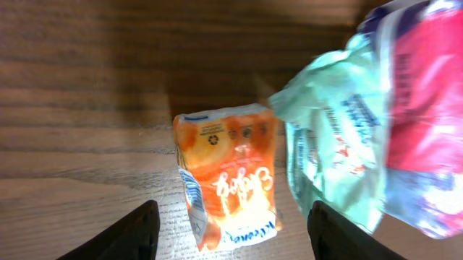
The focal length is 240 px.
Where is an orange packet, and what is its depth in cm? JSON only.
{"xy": [226, 136], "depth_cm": 11.0}
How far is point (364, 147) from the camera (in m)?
0.12
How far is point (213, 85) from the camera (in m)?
0.14
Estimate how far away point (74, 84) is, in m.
0.12
